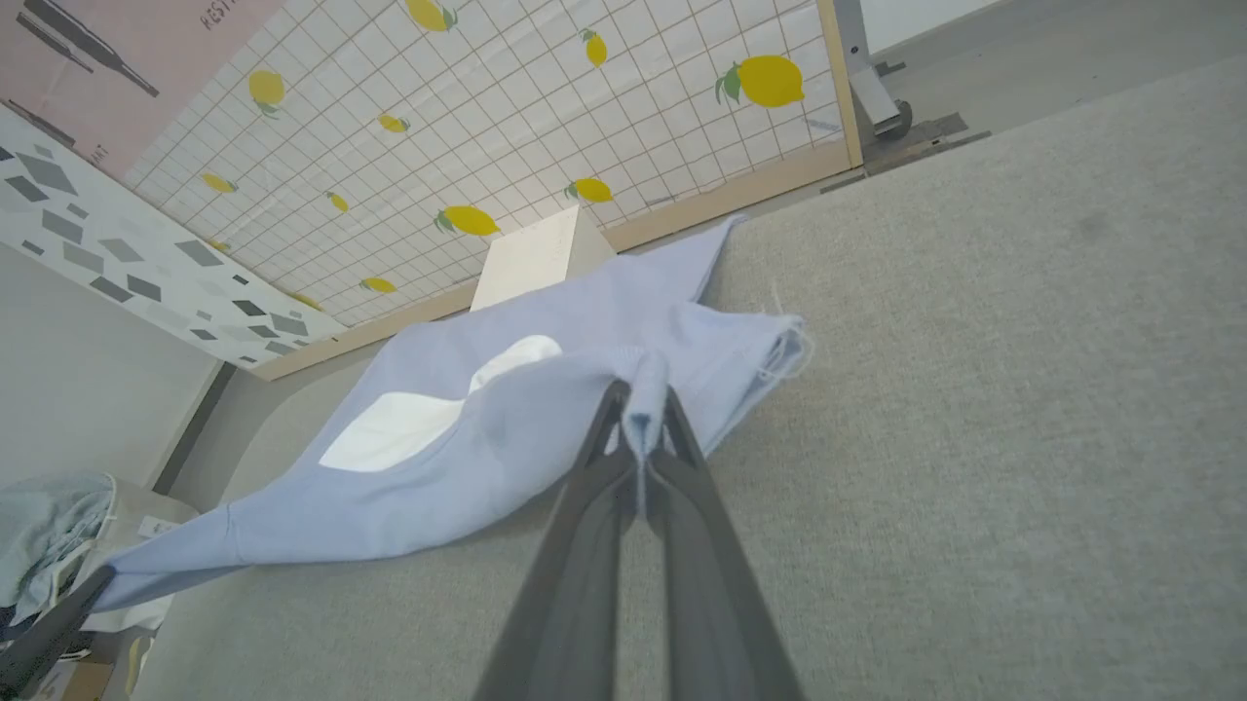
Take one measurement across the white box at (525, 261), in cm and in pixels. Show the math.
Physical size ≈ 23.0 cm
Edge pixels: (478, 282), (599, 231)
Size in the image = √((599 - 478)² + (282 - 231)²) = 131 px
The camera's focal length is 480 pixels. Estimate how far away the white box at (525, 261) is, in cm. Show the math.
Depth = focal length × physical size / size in the image = 480 × 23.0 / 131 = 84.3 cm
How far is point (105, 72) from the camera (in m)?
0.660
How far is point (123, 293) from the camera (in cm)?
110.3
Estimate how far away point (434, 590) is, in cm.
26.4
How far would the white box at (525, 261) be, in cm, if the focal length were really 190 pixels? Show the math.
Depth = focal length × physical size / size in the image = 190 × 23.0 / 131 = 33.4 cm
